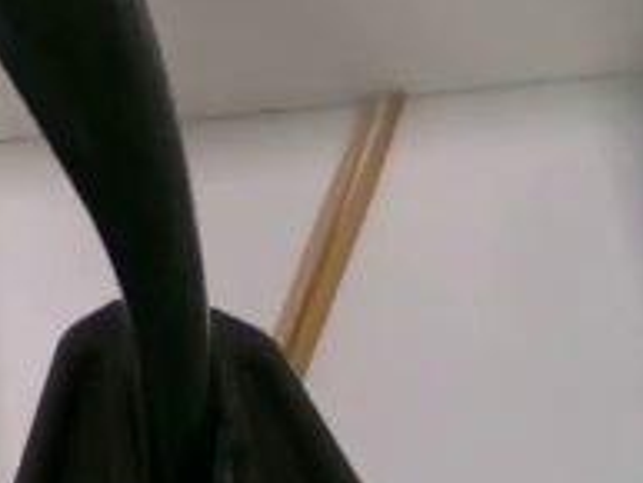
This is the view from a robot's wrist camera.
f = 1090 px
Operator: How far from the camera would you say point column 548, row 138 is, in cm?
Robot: It's 40.9cm away.
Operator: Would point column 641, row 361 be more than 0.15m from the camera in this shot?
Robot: Yes.
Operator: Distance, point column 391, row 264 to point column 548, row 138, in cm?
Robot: Best guess: 7.2cm.
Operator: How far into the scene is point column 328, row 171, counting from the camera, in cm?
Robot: That's 40.2cm.
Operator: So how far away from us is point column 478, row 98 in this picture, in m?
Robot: Roughly 0.416m from the viewpoint.
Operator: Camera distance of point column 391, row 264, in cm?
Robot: Around 38.7cm.
